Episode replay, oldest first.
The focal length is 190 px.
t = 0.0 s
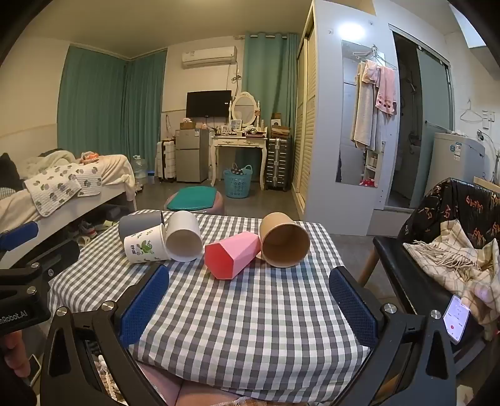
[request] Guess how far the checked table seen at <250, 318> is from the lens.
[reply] Around 0.23 meters
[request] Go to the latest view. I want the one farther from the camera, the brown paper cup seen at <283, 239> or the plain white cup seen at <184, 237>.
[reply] The brown paper cup
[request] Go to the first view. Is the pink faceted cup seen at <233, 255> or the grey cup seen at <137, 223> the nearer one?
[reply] The pink faceted cup
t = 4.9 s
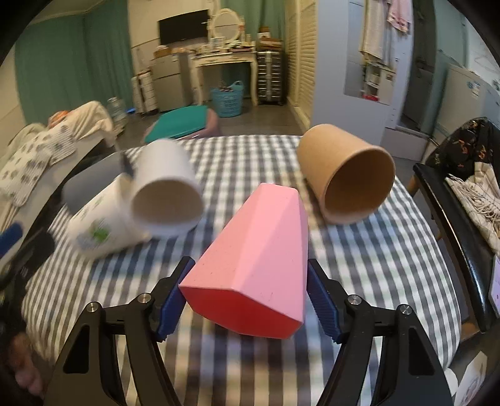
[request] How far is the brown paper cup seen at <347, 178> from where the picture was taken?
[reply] Around 0.21 meters
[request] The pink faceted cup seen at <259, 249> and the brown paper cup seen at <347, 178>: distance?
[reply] Around 0.18 meters
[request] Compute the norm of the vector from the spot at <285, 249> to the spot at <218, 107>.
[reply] Around 2.01 meters
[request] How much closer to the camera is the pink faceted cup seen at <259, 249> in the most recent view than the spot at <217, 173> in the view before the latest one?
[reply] 2.82 meters
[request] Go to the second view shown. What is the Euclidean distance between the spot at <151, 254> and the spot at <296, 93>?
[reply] Around 2.01 meters
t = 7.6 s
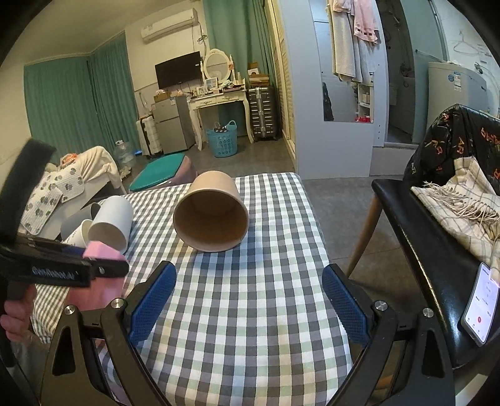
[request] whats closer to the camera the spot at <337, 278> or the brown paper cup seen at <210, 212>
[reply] The spot at <337, 278>
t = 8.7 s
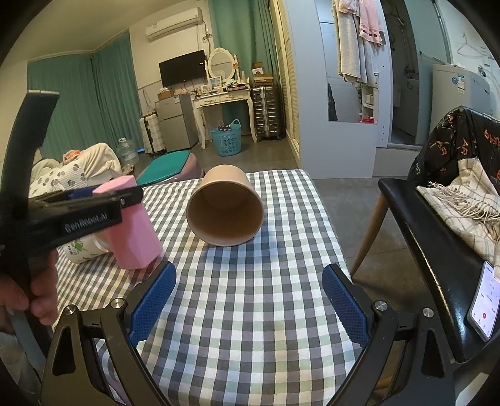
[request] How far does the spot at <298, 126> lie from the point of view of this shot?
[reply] Around 1.19 meters
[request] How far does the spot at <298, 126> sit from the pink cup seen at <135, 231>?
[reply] Around 1.26 meters
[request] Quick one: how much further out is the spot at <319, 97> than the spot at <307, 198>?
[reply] Around 0.74 meters
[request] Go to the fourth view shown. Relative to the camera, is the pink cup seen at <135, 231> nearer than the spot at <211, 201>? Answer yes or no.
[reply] Yes
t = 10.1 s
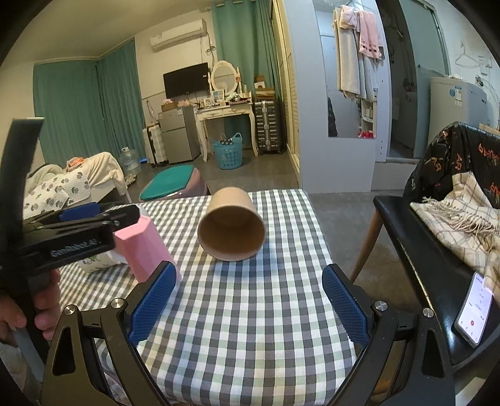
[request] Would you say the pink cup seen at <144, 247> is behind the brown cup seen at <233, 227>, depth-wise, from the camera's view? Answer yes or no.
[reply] No
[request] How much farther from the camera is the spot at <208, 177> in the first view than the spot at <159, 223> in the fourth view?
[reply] 2.76 meters
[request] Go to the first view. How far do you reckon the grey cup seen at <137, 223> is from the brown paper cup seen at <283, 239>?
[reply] Around 0.31 meters
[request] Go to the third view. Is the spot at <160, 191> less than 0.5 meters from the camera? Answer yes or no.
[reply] Yes
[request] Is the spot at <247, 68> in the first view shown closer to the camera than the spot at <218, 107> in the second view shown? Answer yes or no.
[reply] No
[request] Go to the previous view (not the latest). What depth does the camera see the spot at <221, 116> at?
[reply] Around 2.47 meters
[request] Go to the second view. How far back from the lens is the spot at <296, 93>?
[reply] Around 1.66 meters
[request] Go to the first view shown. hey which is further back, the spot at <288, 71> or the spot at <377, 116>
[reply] The spot at <288, 71>
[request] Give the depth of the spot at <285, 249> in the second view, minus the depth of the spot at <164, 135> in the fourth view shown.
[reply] -2.37 meters
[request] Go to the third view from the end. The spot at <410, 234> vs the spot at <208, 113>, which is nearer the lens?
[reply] The spot at <410, 234>
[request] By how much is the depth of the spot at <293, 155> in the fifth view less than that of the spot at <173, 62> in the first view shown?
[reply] 0.49 meters
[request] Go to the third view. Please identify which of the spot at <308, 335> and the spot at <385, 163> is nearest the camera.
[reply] The spot at <308, 335>
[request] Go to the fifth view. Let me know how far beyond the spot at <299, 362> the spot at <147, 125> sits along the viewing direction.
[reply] Around 2.64 meters
